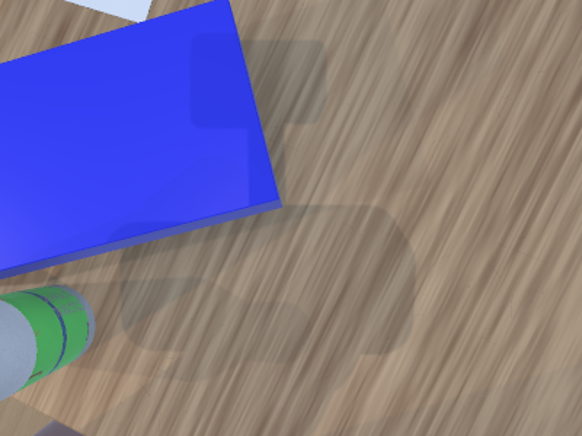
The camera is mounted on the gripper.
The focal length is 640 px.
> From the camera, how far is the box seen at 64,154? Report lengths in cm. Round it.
Looks like 36 cm.
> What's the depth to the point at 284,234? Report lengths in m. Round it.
Close to 0.45 m.
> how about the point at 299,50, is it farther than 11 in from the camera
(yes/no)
yes
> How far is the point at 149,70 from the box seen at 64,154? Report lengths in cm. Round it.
approx 7 cm
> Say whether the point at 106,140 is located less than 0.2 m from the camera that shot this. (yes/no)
no
